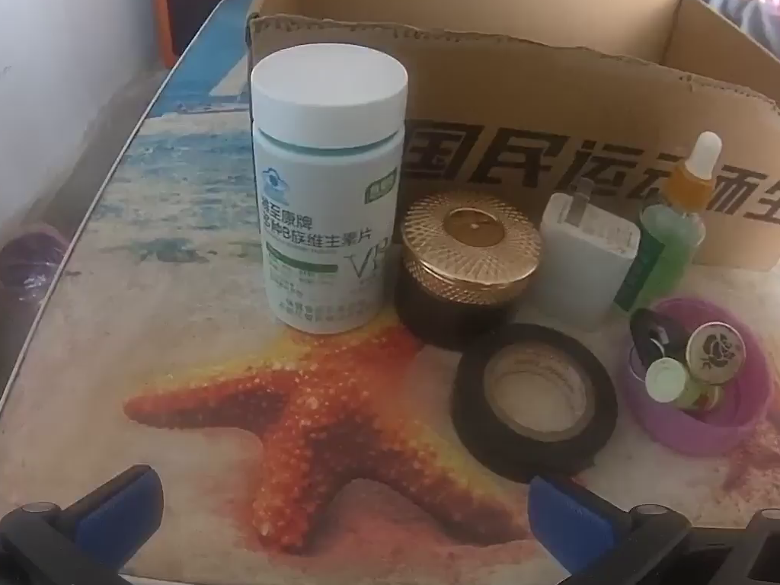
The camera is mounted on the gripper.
camera-nearest of the purple lid @ <698, 375> and the open cardboard box:
the purple lid
depth of the bench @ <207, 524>:
182 mm
gripper opening for the white pill bottle @ <325, 196>:
47 mm
closer to camera (the black tape roll vs the white pill bottle @ <325, 196>):
the white pill bottle
